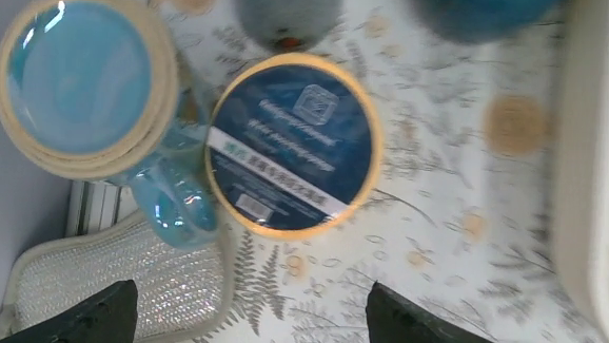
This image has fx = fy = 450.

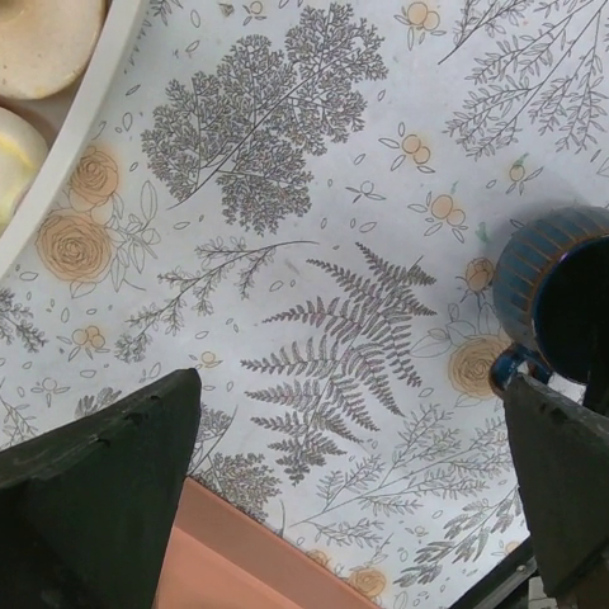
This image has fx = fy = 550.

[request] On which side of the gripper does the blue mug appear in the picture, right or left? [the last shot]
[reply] Right
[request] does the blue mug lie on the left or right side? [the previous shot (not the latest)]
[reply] Left
